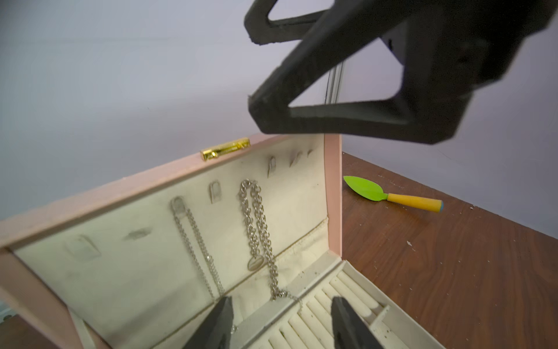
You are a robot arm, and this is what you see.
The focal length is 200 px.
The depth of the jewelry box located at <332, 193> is 234 millimetres.
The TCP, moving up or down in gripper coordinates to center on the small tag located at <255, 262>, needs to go 65 millimetres down.
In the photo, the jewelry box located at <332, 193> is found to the right of the gripper.
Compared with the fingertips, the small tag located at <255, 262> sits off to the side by 24 millimetres left.
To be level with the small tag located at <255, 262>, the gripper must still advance 79 millimetres.
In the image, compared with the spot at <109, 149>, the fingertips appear lower.
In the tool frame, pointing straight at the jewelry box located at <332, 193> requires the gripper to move down.
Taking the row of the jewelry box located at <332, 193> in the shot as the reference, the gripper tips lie below it.
